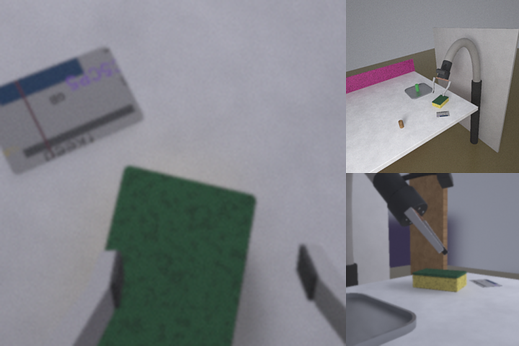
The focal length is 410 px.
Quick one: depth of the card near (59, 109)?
About 256 mm.
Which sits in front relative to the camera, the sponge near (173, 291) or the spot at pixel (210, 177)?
The sponge near (173, 291).
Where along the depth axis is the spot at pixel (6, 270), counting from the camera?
About 231 mm.
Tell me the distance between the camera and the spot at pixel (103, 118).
About 258 mm.
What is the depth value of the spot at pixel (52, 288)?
About 232 mm.
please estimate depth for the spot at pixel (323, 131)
About 278 mm.
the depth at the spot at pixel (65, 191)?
About 245 mm.
